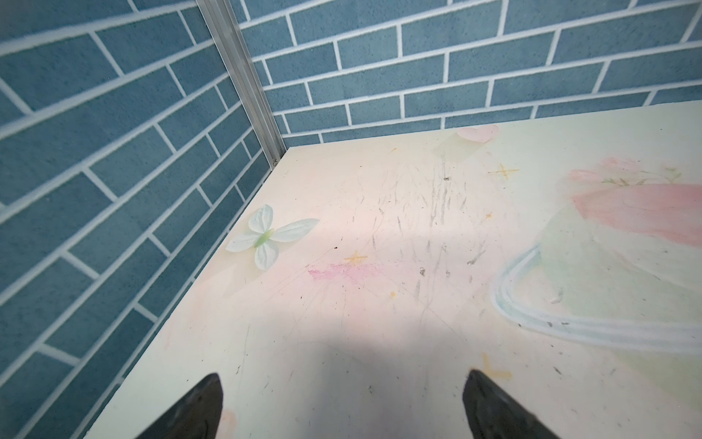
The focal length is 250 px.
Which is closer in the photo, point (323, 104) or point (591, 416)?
point (591, 416)

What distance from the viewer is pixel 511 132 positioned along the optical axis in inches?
13.56

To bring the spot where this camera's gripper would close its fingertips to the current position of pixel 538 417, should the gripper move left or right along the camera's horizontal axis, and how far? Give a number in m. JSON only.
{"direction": "right", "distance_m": 0.115}

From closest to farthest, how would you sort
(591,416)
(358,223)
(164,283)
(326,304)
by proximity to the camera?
(591,416), (326,304), (358,223), (164,283)

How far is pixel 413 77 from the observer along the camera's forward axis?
1.181 ft

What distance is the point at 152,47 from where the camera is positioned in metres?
0.299

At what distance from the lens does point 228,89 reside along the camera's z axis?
0.410 metres

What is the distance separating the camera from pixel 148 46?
0.294 m

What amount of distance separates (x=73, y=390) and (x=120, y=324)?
0.062 m

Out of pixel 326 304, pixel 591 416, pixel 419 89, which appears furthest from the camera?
pixel 419 89

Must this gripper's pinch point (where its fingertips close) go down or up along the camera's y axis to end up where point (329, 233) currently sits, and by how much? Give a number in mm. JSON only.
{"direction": "up", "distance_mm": 56}

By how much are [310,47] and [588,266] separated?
41.3 centimetres

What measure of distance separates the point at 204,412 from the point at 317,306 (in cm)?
14.8

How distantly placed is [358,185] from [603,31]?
0.330 meters

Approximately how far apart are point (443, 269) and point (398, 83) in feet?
0.939

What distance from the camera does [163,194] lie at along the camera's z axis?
0.318 m

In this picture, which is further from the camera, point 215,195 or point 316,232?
point 215,195

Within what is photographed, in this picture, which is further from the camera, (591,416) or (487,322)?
(487,322)

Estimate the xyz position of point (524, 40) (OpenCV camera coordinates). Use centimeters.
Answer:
(22.8, -23.2, 30.8)

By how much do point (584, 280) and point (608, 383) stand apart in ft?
0.233

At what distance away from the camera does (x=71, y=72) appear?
233 mm

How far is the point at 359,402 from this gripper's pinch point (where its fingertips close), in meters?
0.092

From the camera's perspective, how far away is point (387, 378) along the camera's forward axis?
0.571 ft

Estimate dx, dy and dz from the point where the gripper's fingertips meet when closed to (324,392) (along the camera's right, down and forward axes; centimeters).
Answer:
(-1.2, 5.2, 8.2)

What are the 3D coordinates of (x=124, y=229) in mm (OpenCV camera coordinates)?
(-248, -10, 279)

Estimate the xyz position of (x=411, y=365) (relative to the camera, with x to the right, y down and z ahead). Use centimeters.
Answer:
(4.9, 8.5, 17.6)

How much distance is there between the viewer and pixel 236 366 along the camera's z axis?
0.672ft
